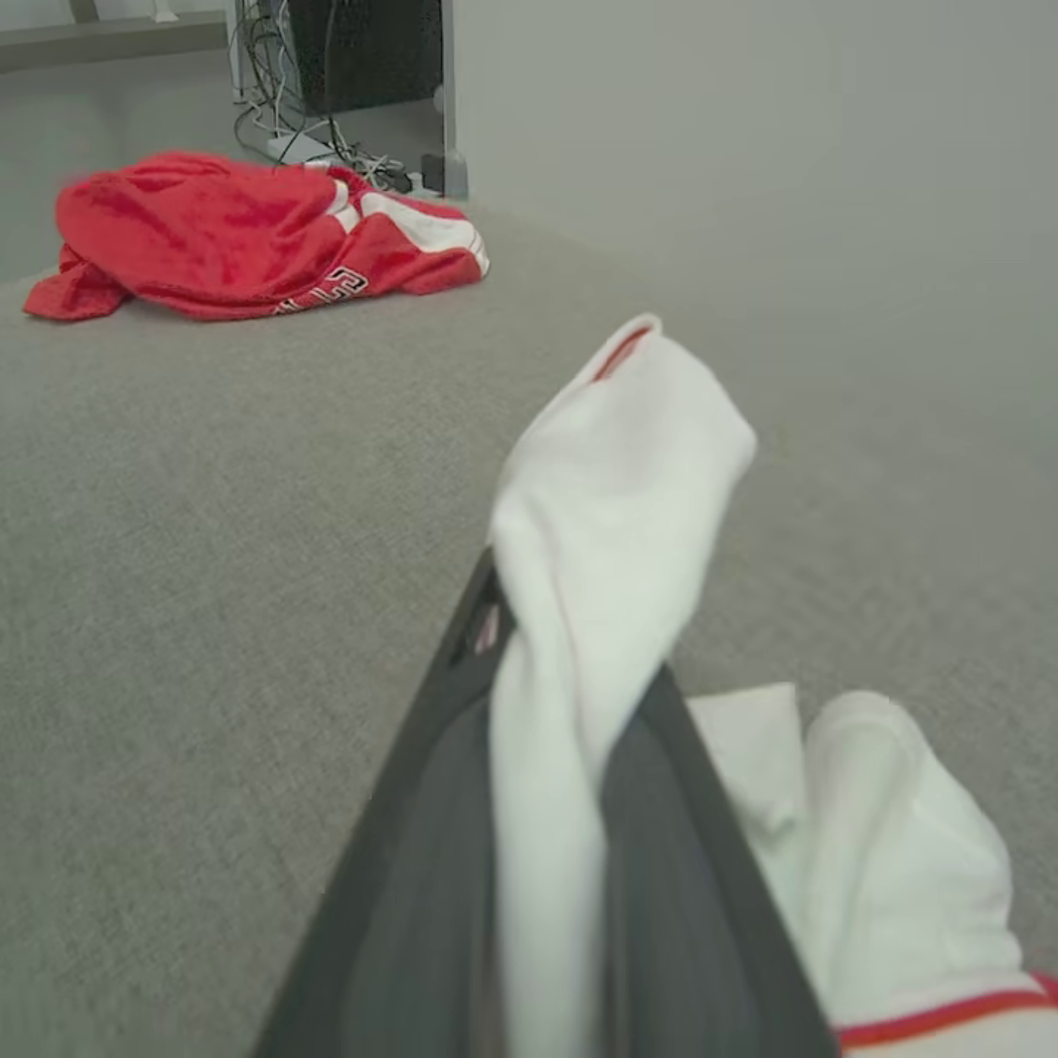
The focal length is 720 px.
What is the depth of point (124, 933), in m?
0.154
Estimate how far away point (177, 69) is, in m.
2.487
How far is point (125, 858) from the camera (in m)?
0.165
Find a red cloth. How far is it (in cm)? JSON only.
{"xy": [216, 237], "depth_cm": 37.9}
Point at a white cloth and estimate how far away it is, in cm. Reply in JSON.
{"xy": [609, 597], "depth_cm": 8.5}
